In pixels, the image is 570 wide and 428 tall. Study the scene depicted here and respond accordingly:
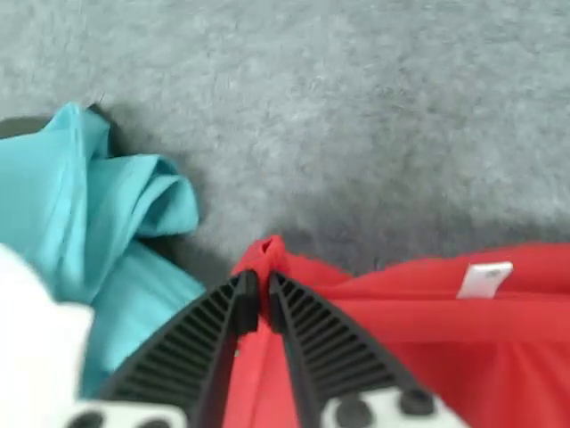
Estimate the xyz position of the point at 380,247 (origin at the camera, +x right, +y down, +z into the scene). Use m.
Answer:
(0.057, 0.019, 0.236)

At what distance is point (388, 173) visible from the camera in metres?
0.24

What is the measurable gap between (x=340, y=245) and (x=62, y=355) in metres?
0.15

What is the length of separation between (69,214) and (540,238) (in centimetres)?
25.0

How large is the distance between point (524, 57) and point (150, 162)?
243mm

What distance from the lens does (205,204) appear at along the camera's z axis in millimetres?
241

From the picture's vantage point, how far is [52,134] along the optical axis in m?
0.21

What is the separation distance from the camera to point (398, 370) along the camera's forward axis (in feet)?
0.28

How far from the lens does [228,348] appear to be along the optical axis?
0.340 feet

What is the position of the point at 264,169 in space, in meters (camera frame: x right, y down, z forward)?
(-0.012, -0.028, 0.245)

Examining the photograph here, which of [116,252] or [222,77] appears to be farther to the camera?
[222,77]

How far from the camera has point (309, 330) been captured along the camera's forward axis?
102 millimetres

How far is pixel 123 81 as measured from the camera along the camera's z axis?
0.26 meters

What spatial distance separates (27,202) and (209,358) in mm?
131

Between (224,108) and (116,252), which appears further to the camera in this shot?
(224,108)

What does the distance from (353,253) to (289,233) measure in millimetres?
39

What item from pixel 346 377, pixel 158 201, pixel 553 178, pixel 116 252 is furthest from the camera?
pixel 553 178

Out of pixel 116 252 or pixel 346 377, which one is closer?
pixel 346 377

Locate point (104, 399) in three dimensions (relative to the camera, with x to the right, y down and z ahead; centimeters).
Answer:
(-3.4, 3.5, 7.7)

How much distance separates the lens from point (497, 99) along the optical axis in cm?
25.5

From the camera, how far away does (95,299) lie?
172 mm

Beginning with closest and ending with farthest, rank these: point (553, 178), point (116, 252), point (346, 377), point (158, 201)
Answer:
1. point (346, 377)
2. point (116, 252)
3. point (158, 201)
4. point (553, 178)

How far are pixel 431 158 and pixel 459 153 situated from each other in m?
0.02
